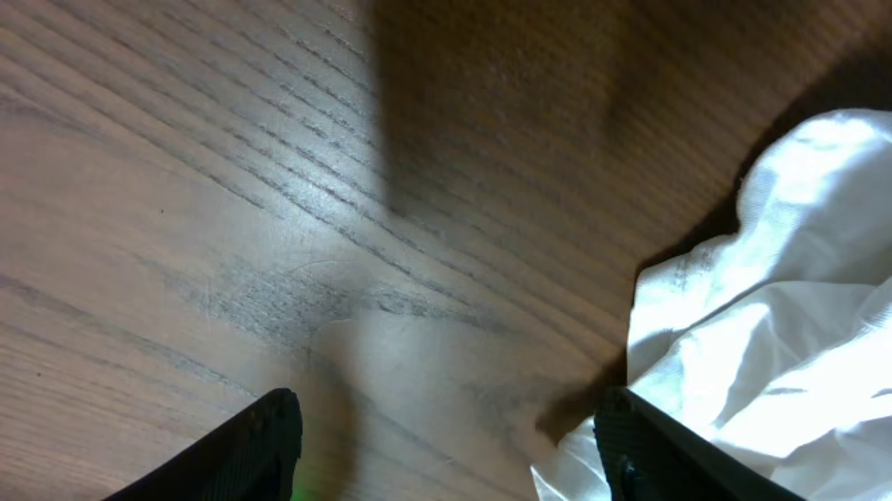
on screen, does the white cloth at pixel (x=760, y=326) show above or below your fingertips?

The white cloth at pixel (x=760, y=326) appears above the fingertips in the image.

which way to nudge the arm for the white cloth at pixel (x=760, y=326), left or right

Easy: right.

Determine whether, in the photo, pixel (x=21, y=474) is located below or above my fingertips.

In the photo, pixel (x=21, y=474) is below the fingertips.

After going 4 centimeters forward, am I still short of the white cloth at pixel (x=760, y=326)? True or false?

true

